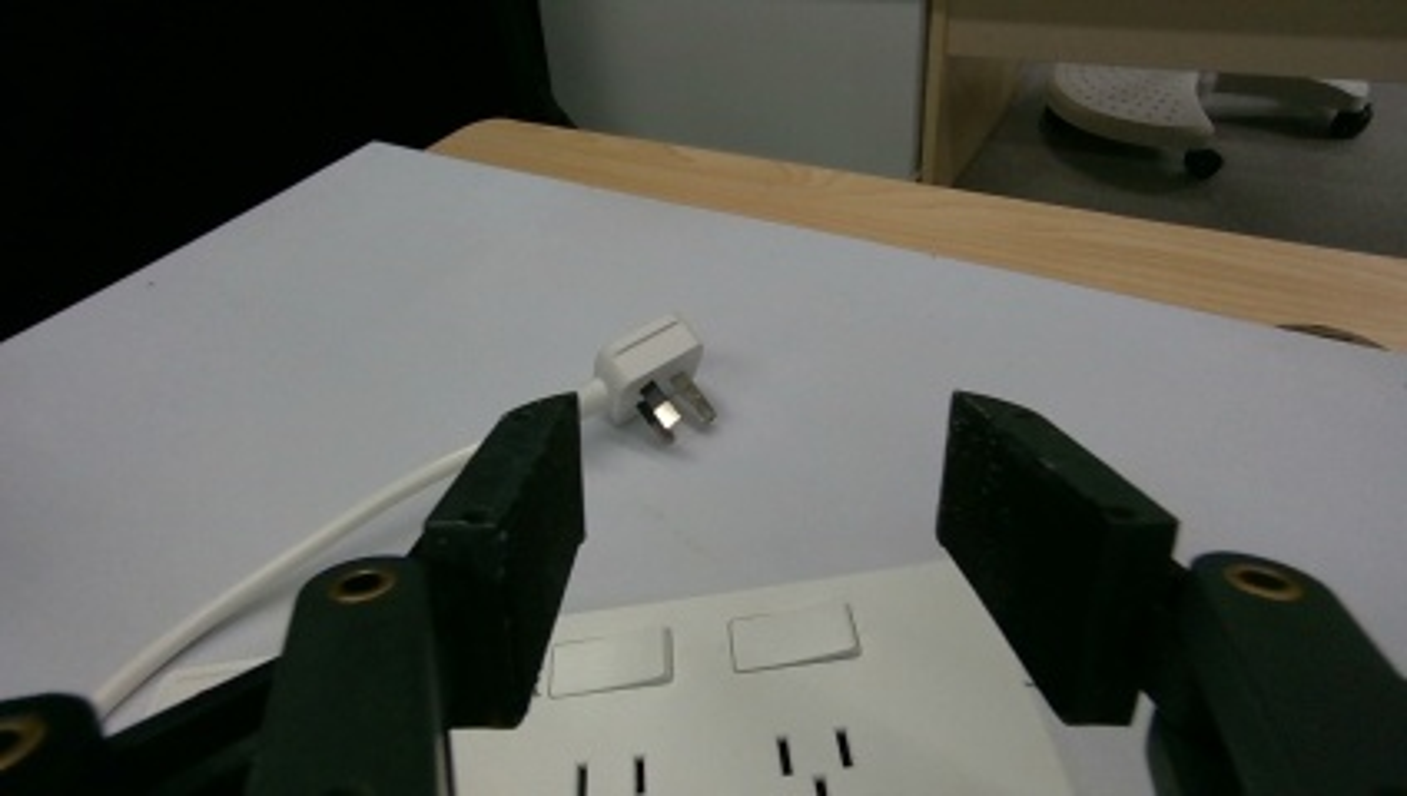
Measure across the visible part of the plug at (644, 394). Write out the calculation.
Physical span ≈ 3.6 cm
Opposite edges: (632, 333), (652, 430)
Apparent span = √((652 − 632)² + (430 − 333)²) = 99 px
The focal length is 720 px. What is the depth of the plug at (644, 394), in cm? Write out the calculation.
Distance = focal length × physical span / apparent span = 720 × 3.6 / 99 = 26.2 cm
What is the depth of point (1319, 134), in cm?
145.6
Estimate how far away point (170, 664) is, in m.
0.217
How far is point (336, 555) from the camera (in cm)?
23.9
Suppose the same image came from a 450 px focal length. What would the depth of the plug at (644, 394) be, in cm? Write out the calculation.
Distance = focal length × physical span / apparent span = 450 × 3.6 / 99 = 16.4 cm
